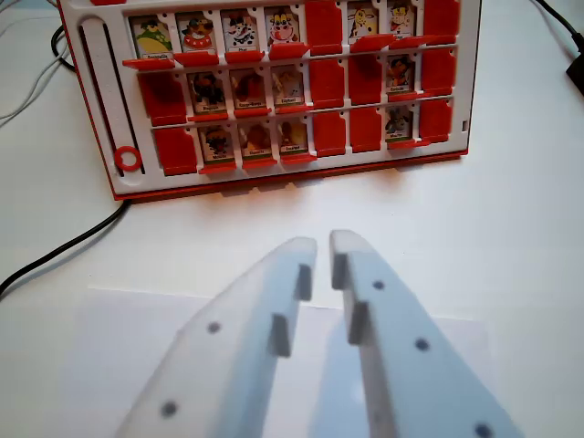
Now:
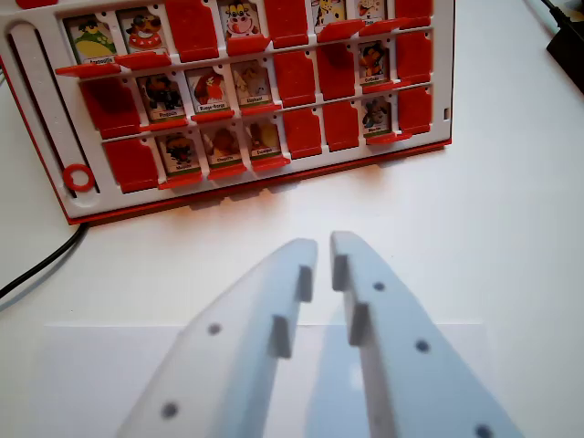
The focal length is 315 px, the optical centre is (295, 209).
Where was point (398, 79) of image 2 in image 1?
[421, 91]
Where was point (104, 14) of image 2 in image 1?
[165, 15]
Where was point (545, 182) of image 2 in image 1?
[555, 196]
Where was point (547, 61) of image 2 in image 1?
[566, 83]
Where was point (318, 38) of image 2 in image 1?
[350, 49]
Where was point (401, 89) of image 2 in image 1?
[424, 100]
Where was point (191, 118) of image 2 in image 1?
[230, 113]
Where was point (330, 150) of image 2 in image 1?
[353, 151]
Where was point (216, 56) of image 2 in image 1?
[259, 59]
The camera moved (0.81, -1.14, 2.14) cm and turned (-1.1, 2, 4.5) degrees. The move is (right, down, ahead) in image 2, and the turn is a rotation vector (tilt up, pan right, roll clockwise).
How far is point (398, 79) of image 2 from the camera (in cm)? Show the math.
Match in image 1: (421, 91)
Lens distortion: small
Without the rotation = (421, 91) rotated by (1.1, -2, -4.5) degrees = (400, 77)
Disparity in x = 400 - 398 = 2 px, too small to triangulate
Depth ≈ 24.5 cm
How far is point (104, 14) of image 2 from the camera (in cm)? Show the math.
Match in image 1: (165, 15)
Lens distortion: small
Without the rotation = (165, 15) rotated by (1.1, -2, -4.5) degrees = (135, 15)
Disparity in x = 135 - 104 = 31 px
Pixels from centre = 135 - 295 = -160 px
Depth = (focal length × move right - pixels from centre × move ahead) / disparity = (315 × 0.81 - (-160) × 2.14) / 31 = (255.15 - (-342.4)) / 31 = 597.55 / 31 = 19.3 cm
